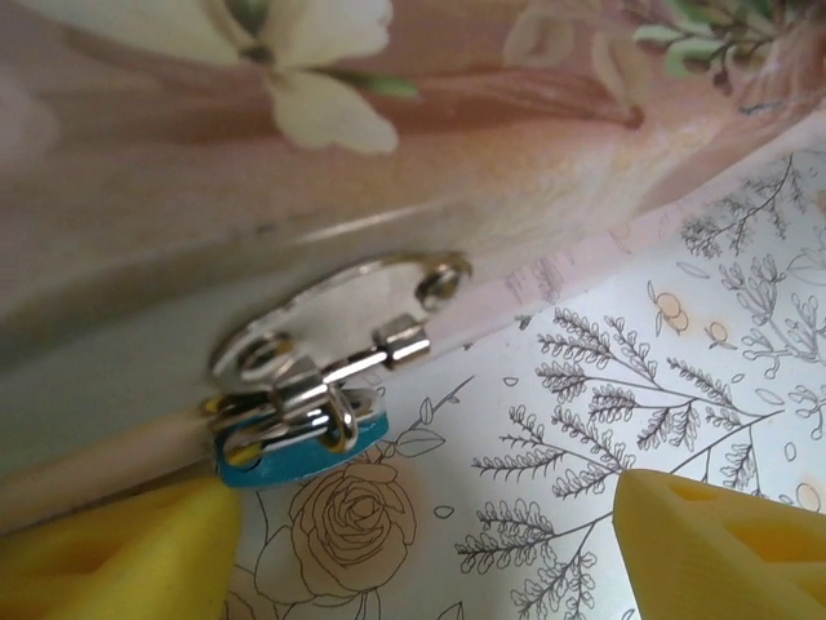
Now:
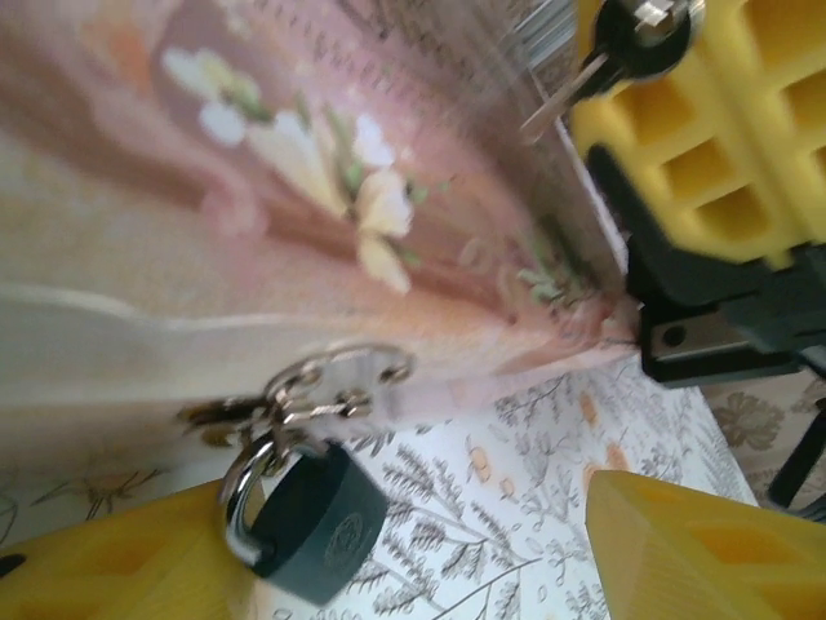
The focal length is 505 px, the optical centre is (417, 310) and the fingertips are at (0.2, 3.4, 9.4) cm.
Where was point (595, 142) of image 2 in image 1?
out of view
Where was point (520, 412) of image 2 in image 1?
[723, 238]
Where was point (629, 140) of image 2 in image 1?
out of view
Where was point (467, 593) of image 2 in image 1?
[678, 463]
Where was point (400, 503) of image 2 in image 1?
[568, 375]
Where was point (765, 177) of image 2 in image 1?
out of view
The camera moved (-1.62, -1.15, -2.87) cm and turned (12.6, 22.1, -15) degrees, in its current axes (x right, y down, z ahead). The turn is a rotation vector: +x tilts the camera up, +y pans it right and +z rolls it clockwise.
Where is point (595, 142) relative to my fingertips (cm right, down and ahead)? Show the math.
In image 1: out of view, so can't triangulate
Depth by eye ~ 8.6 cm
Right of the camera = (x - centre x) * depth / focal length = (595 - 417) * 8.6 / 505 = 3.0 cm
Down from the camera = (y - centre y) * depth / focal length = (142 - 310) * 8.6 / 505 = -2.9 cm
Offset = (right, down, depth) - fingertips = (3.0, -2.9, 8.6) - (0.2, 3.4, 9.4) = (2.8, -6.3, -0.8) cm
Between the fingers? no
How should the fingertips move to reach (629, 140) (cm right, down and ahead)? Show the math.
In image 1: out of view, so can't triangulate
Depth by eye ~ 8.3 cm
Right of the camera = (x - centre x) * depth / focal length = (629 - 417) * 8.3 / 505 = 3.5 cm
Down from the camera = (y - centre y) * depth / focal length = (140 - 310) * 8.3 / 505 = -2.8 cm
Offset = (right, down, depth) - fingertips = (3.5, -2.8, 8.3) - (0.2, 3.4, 9.4) = (3.3, -6.2, -1.1) cm
Between the fingers? no
